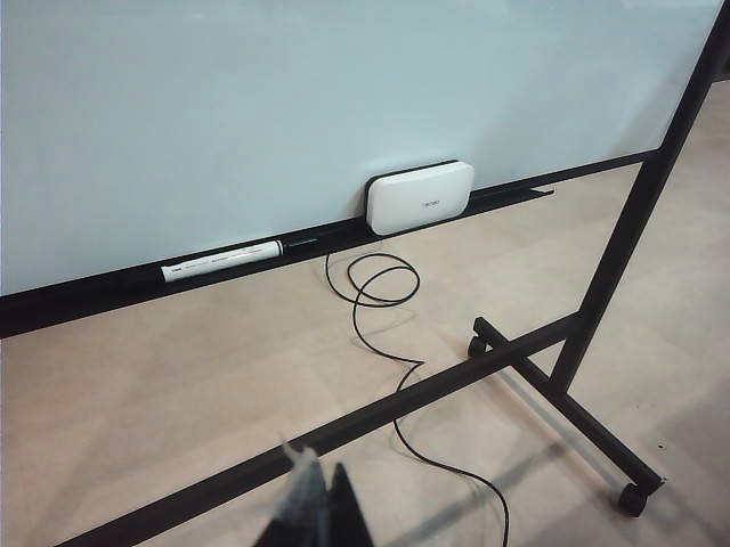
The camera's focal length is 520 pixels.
farther target (the eraser at <420, 196>, the stick at <224, 261>)	the eraser
camera-nearest of pixel <491, 282> and pixel <46, 275>	pixel <46, 275>
pixel <62, 405> range from camera	45 inches
additional distance pixel <163, 235> beyond pixel <15, 181>	3 inches
